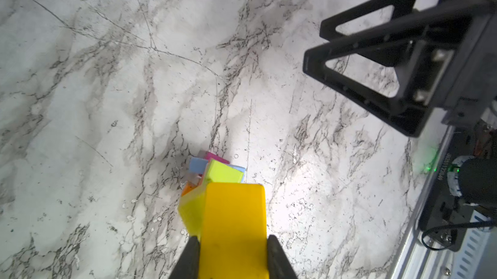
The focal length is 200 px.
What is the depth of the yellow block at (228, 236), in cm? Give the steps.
Physical size ≈ 2.8 cm
Opposite edges: (201, 234), (266, 239)
Size in pixels = sqrt((266 - 201)^2 + (239 - 234)^2) = 65 px
Distance = focal length * physical size / size in pixels = 200 * 2.8 / 65 = 8.6 cm
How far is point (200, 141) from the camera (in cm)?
26.1
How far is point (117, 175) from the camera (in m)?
0.24
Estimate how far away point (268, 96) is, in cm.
28.0
